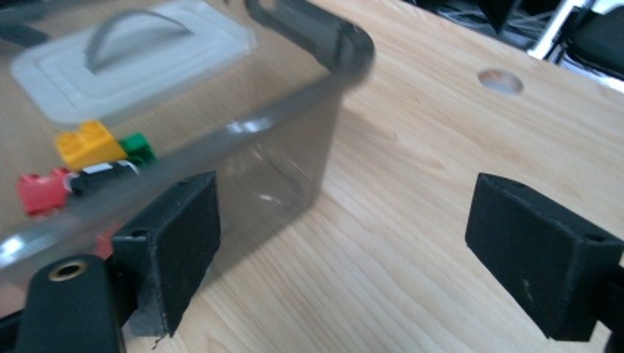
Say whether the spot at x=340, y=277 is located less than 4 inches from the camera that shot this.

Nope.

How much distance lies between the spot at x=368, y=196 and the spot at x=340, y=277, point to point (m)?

Roughly 0.072 meters.

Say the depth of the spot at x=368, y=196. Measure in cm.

The spot at x=368, y=196 sits about 25.9 centimeters away.

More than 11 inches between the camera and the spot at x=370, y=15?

Yep.

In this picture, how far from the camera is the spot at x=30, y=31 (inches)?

I'd say 15.3 inches.

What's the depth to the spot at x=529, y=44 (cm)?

156.1 centimeters, roughly.

